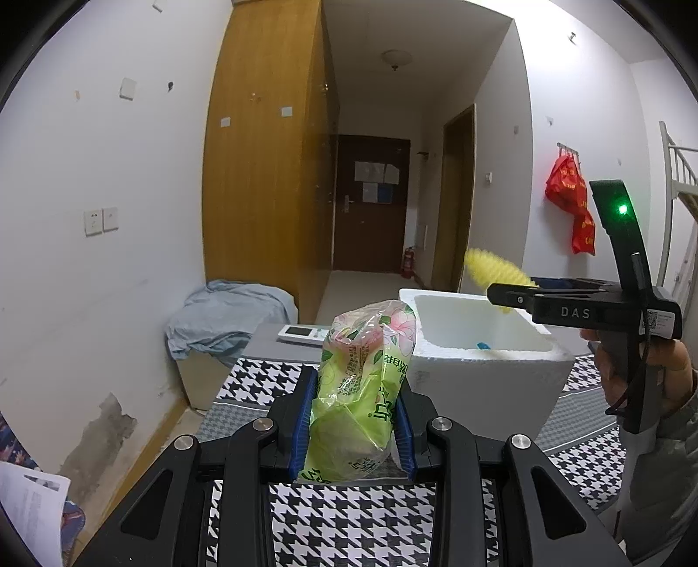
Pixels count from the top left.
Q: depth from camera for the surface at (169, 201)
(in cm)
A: 98 centimeters
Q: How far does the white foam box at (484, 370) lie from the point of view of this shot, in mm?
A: 195 millimeters
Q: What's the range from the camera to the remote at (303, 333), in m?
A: 0.53 meters
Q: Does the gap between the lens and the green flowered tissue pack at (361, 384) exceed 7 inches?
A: no
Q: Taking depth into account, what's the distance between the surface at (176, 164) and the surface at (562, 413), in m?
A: 1.61 meters
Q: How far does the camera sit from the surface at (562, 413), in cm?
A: 32 centimeters
